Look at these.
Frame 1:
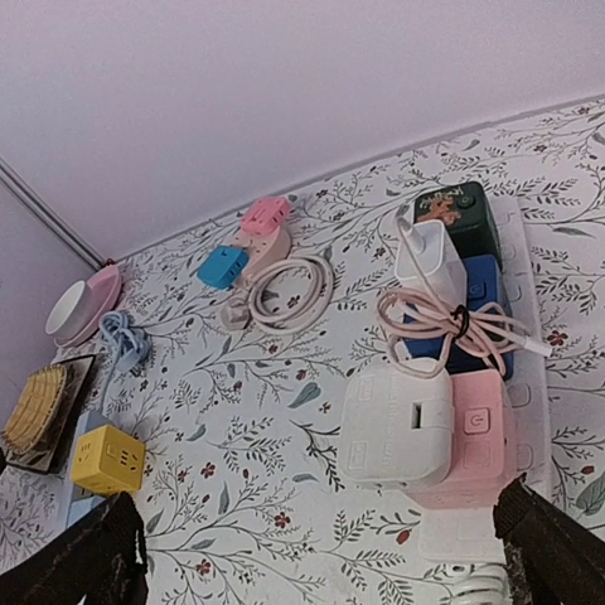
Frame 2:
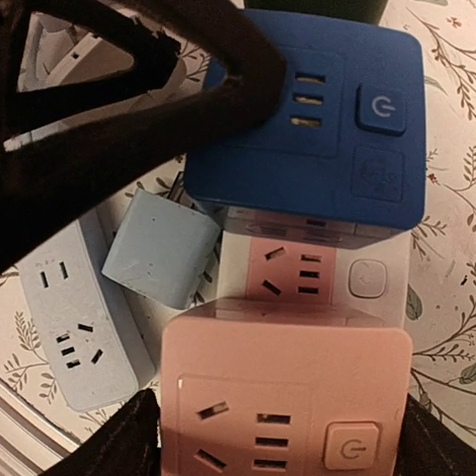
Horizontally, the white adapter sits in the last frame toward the left.
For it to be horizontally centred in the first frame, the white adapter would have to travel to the left.
